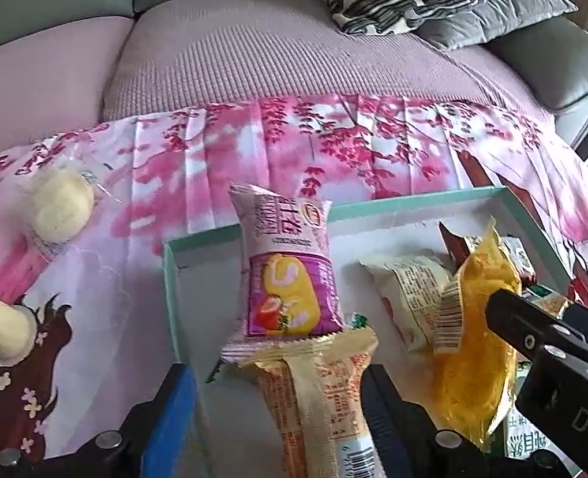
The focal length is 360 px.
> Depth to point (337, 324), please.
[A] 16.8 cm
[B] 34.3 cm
[A] 16.8 cm
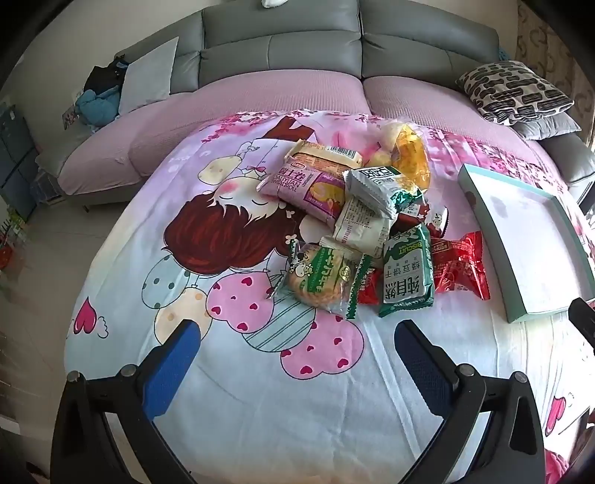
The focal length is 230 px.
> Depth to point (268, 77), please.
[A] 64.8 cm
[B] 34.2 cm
[A] 64.8 cm
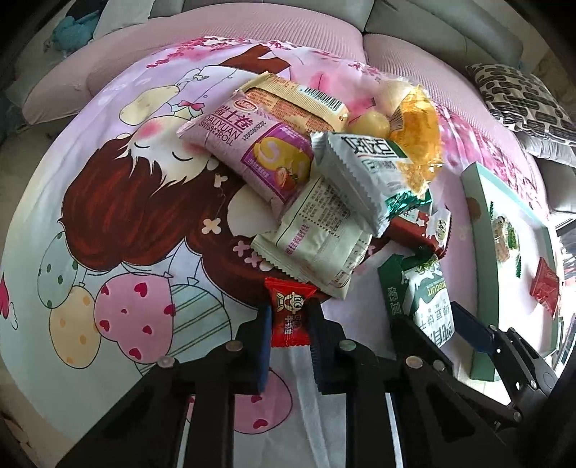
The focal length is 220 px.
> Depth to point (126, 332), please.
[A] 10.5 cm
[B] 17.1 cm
[A] 10.5 cm
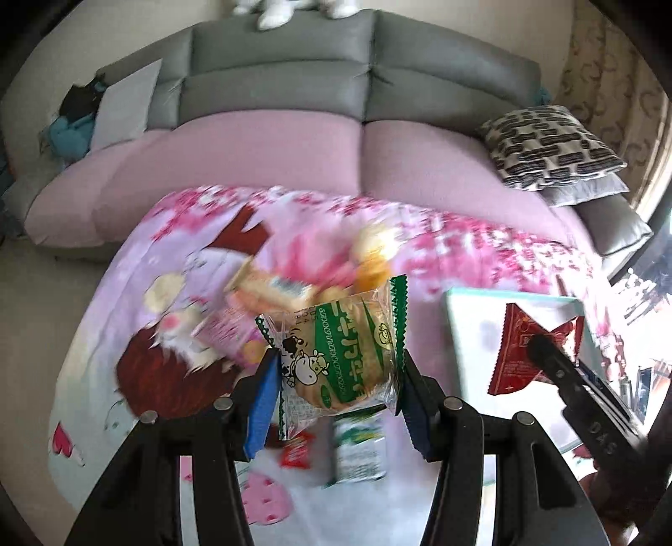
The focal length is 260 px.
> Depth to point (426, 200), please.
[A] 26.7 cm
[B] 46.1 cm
[B] 46.1 cm
